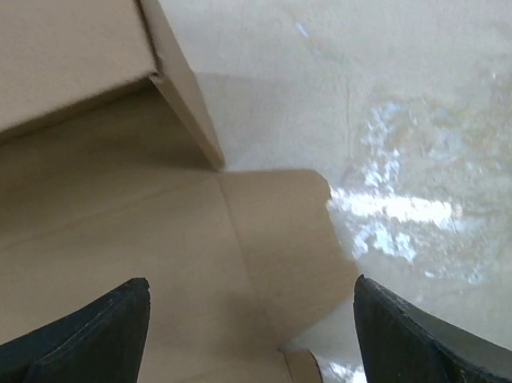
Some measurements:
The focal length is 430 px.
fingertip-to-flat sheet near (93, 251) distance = 10 cm
